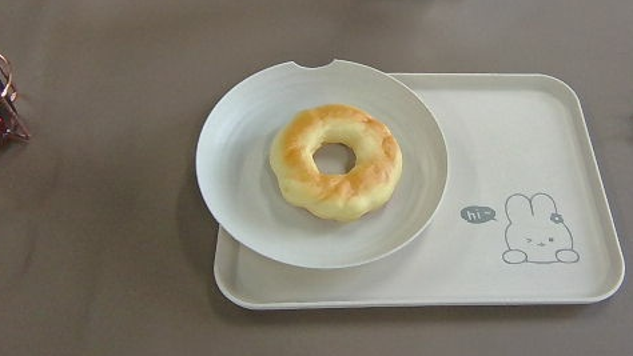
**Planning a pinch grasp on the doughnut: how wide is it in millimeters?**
Approx. 101 millimetres.

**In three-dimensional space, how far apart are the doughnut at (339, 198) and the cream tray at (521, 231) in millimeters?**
Approx. 148 millimetres.

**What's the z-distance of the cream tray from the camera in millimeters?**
Approx. 493 millimetres.

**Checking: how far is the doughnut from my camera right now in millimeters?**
Approx. 469 millimetres.

